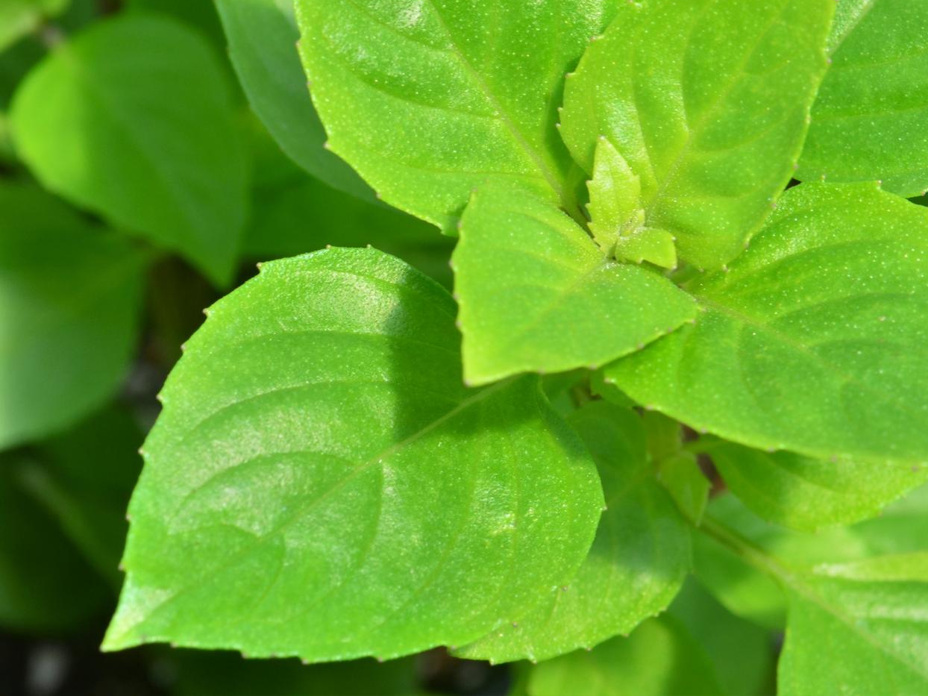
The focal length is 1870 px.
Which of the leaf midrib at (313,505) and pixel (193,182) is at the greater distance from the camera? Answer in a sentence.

For the leaf midrib at (313,505) versus pixel (193,182), the deeper object is pixel (193,182).

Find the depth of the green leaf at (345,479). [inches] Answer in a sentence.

In camera coordinates, the green leaf at (345,479) has a depth of 5.3 inches.

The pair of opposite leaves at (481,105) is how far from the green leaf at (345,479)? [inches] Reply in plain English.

Straight-line distance, the green leaf at (345,479) to the pair of opposite leaves at (481,105): 1.2 inches.

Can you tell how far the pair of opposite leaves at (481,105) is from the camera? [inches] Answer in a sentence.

The pair of opposite leaves at (481,105) lies at roughly 5.7 inches from the camera.

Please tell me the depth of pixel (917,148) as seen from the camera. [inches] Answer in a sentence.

From the viewpoint of this photo, pixel (917,148) is 5.8 inches away.

